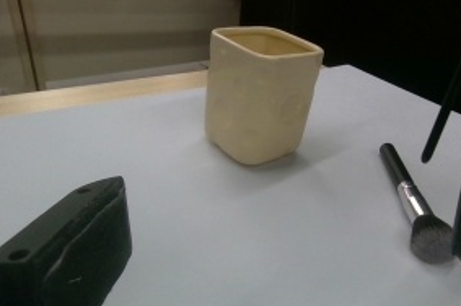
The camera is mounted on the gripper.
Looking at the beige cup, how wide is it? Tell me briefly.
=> In reality, the beige cup is 9.5 cm wide.
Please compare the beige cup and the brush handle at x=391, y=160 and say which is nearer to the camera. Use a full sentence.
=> Of the beige cup and the brush handle at x=391, y=160, the lower depth value goes to the beige cup.
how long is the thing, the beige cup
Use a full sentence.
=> Measured along its longest side, the beige cup is about 13.4 cm.
